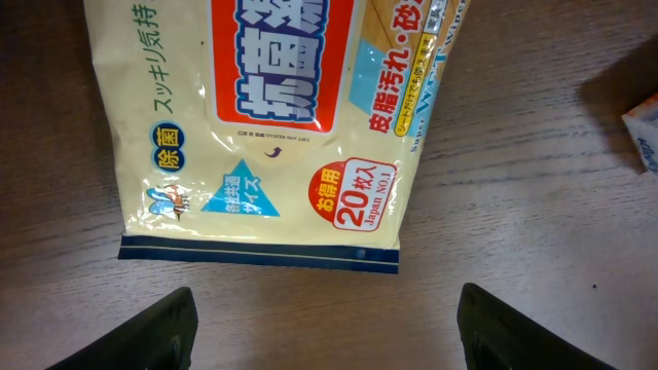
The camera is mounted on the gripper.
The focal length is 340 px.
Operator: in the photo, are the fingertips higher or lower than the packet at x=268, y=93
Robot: The fingertips are lower in the photo.
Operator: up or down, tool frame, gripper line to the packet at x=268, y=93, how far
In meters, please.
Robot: Should be 0.050 m up.
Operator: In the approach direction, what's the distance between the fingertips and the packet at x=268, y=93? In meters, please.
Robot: About 0.048 m.
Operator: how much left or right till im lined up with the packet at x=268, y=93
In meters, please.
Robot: Estimate: 0.021 m to the left.
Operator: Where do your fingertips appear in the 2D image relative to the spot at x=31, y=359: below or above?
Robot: In the 2D image, the fingertips are above the spot at x=31, y=359.
